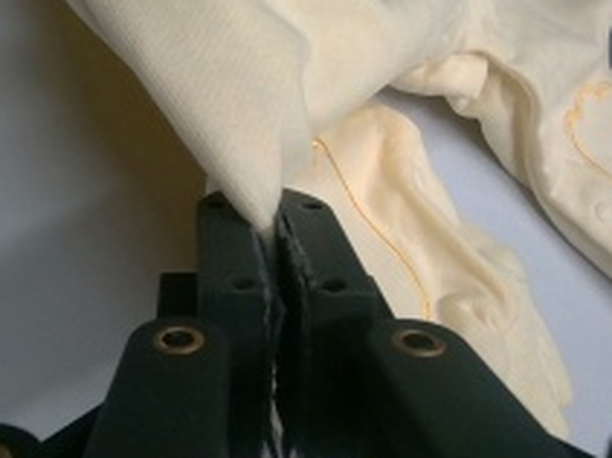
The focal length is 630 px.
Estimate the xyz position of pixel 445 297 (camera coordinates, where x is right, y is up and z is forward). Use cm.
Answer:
(3.6, -1.8, 17.8)

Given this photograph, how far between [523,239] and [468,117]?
5.4 cm

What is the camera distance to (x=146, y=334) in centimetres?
7.1

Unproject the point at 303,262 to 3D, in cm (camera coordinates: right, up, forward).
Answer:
(-0.1, -0.4, 8.7)

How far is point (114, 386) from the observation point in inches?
2.46

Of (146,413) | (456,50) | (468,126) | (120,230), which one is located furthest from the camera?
(468,126)

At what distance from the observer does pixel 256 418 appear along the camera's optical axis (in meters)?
0.082

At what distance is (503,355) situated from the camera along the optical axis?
177mm

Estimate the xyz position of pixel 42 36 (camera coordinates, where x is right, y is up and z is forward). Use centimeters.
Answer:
(-6.6, 4.8, 14.8)

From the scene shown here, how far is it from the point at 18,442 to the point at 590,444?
213mm

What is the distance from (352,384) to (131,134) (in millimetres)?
98

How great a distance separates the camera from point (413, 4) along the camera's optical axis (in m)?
0.161

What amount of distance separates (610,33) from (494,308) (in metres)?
0.200

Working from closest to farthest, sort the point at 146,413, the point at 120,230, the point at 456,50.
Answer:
the point at 146,413, the point at 120,230, the point at 456,50

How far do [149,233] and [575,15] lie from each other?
0.238m

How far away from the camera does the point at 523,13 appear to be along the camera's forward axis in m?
0.271

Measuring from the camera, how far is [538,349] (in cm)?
19.0

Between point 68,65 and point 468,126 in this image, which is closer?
point 68,65

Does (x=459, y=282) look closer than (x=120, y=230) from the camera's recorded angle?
No

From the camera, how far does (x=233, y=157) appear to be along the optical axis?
9.5cm

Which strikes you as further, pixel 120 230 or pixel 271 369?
pixel 120 230

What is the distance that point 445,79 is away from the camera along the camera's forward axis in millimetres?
228

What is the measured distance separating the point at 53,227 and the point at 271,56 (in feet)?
0.214
